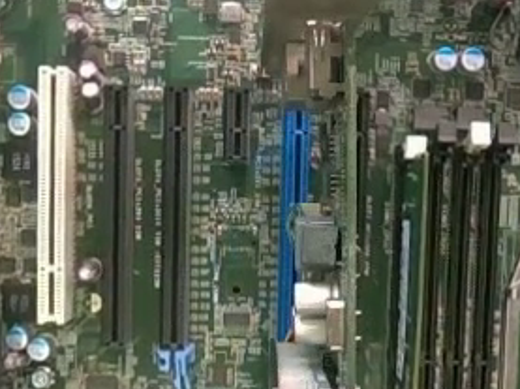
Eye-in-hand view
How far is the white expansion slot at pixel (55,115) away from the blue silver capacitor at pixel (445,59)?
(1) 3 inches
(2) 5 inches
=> 2
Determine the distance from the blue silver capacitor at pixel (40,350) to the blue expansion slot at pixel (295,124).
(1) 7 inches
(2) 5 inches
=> 2
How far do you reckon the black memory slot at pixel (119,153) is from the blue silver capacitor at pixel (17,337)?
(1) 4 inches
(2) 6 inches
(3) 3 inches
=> 3
